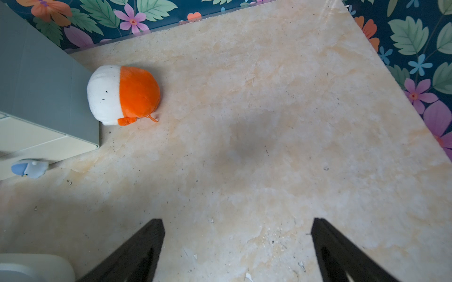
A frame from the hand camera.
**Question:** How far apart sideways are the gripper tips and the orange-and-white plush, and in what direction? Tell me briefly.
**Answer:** Maybe 15.4 cm to the left.

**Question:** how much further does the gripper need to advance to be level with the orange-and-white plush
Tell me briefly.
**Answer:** Still 16.7 cm.

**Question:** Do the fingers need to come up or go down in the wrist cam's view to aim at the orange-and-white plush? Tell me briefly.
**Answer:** Up.

